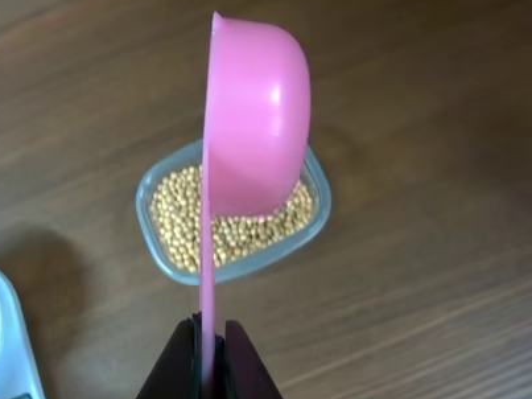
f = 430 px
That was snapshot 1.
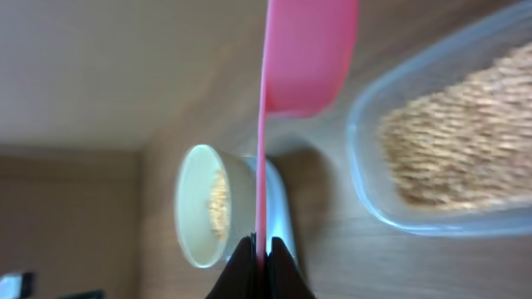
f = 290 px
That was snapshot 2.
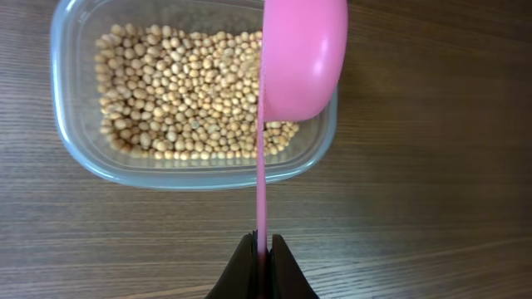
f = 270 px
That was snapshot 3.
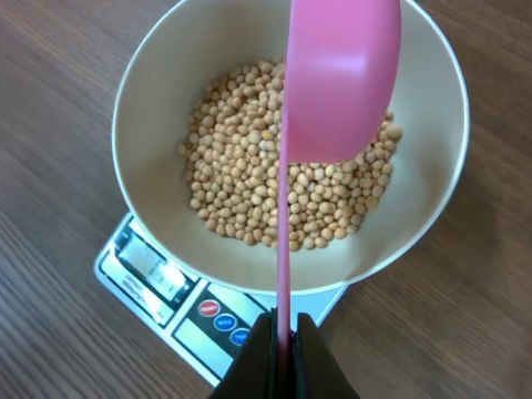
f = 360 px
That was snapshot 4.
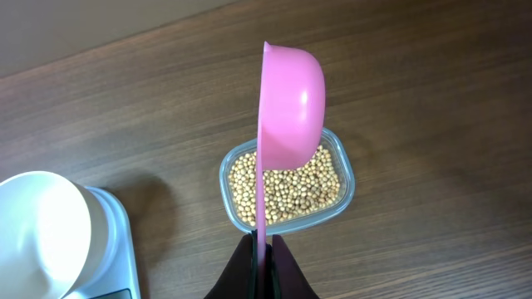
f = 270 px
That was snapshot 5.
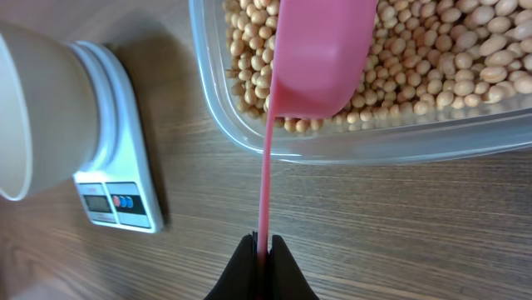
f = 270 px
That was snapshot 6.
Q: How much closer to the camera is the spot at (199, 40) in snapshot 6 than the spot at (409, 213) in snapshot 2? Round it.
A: 7 centimeters
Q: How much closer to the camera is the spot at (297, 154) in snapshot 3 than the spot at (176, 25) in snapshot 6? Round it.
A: 6 centimeters
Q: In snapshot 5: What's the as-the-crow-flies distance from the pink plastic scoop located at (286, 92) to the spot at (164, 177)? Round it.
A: Approx. 36 centimeters
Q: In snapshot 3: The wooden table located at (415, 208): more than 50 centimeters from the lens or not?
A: No
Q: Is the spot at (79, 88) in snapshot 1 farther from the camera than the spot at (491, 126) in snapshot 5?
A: Yes
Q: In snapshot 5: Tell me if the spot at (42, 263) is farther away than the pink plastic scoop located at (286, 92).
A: Yes
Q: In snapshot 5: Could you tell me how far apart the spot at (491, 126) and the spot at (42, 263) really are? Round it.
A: Approx. 67 centimeters
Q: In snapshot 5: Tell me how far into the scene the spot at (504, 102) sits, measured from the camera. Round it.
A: Approx. 40 centimeters
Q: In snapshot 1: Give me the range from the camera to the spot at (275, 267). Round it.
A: Approx. 42 centimeters
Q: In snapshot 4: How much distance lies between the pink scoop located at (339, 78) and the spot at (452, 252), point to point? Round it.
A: Approx. 19 centimeters
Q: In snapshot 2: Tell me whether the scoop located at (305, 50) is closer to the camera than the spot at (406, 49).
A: Yes
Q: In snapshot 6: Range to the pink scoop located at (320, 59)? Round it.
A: Approx. 10 centimeters
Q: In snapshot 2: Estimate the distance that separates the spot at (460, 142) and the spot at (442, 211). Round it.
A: Approx. 6 centimeters
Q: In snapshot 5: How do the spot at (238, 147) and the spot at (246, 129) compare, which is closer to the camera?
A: The spot at (238, 147)
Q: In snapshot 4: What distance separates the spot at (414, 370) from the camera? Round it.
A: Approx. 23 centimeters
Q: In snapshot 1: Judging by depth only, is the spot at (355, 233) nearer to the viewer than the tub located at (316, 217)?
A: No
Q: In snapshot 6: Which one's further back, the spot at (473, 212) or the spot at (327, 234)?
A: The spot at (327, 234)
